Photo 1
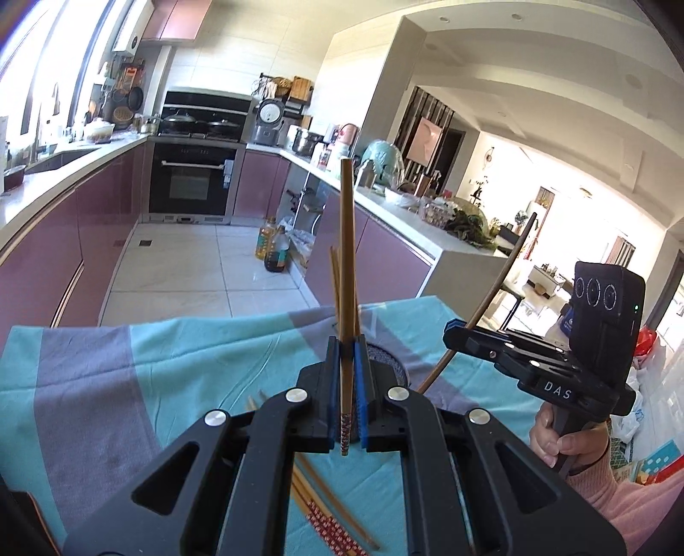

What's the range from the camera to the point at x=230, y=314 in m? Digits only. 1.39
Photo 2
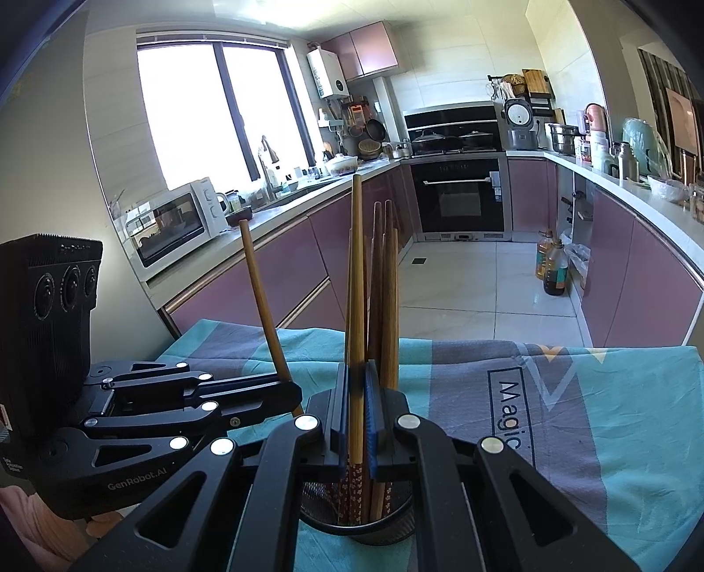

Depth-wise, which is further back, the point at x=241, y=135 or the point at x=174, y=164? point at x=241, y=135
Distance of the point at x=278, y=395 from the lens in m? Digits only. 0.13
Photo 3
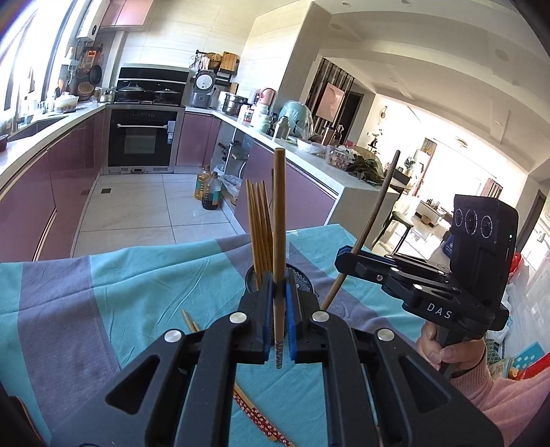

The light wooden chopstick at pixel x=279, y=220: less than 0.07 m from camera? No.
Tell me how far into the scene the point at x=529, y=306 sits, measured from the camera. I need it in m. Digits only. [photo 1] 3.48
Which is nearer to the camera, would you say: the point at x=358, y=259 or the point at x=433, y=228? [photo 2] point at x=358, y=259
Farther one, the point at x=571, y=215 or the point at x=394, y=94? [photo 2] point at x=394, y=94
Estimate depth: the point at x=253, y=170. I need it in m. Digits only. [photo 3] 1.41
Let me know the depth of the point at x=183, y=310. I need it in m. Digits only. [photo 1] 1.26
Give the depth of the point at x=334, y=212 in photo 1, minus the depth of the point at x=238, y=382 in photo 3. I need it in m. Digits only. 1.21
